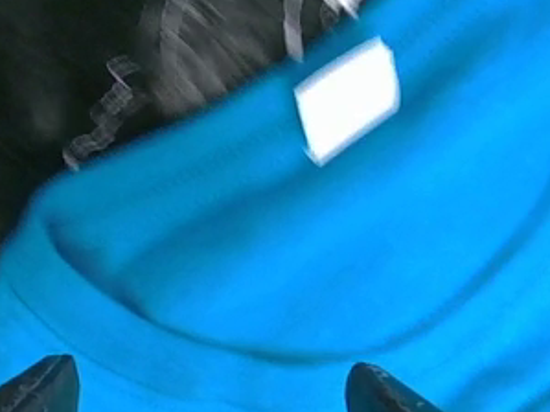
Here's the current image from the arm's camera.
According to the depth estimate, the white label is 183 millimeters from the camera.
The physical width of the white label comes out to 28 millimeters.
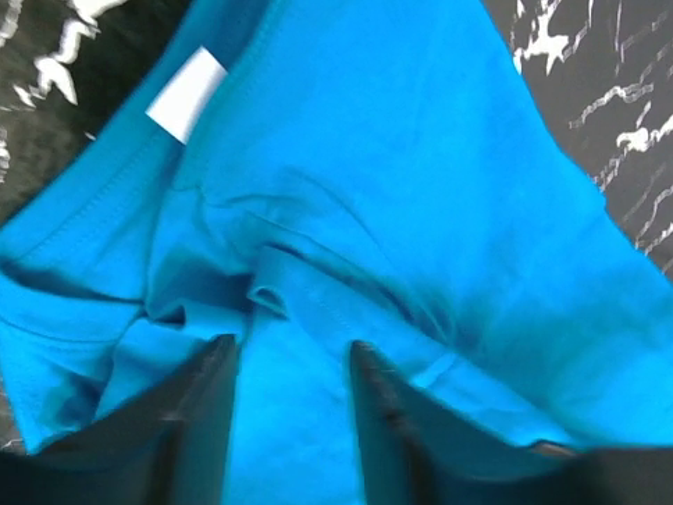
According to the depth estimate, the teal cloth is 207 millimeters from the camera.
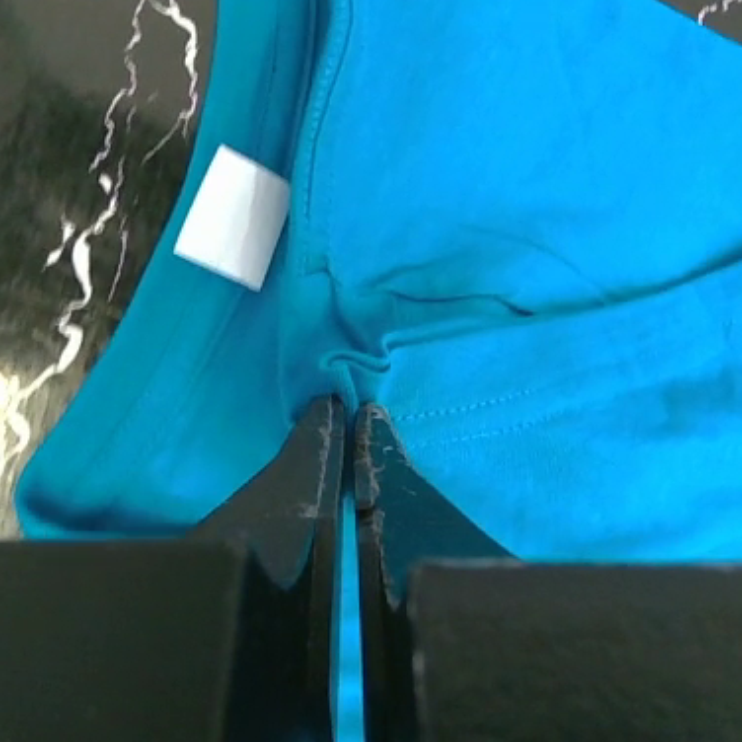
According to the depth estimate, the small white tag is 179 millimeters from the camera.
